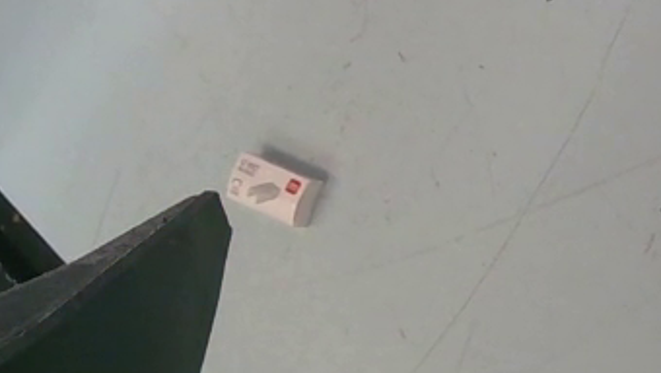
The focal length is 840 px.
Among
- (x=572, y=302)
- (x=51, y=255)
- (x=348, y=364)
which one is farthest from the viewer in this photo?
(x=51, y=255)

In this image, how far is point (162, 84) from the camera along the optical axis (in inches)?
23.69

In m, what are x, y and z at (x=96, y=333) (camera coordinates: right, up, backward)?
(-0.026, -0.017, -0.103)

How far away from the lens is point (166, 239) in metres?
0.125

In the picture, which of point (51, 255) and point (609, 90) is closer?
point (609, 90)

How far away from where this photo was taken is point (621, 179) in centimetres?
42.6

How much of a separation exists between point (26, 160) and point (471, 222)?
35.3 centimetres

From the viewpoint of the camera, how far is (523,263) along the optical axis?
17.51 inches

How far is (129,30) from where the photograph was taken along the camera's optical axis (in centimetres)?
62.9

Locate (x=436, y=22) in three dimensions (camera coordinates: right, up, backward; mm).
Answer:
(65, 100, -502)

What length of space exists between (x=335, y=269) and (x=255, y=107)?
0.124 metres

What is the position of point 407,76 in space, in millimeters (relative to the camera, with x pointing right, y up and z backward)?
(48, 67, -504)

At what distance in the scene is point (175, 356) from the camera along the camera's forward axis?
130 mm

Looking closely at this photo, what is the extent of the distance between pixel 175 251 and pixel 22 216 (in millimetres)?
549

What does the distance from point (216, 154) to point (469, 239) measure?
18.8 cm

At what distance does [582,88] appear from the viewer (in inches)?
17.60

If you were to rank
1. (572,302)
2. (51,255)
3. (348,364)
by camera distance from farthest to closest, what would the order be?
(51,255), (348,364), (572,302)

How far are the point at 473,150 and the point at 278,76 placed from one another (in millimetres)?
148

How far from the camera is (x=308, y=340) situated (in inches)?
19.77

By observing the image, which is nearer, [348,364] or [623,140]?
[623,140]

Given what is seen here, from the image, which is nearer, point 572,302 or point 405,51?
point 572,302

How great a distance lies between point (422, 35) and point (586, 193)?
0.143 metres

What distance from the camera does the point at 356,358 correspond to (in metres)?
0.484
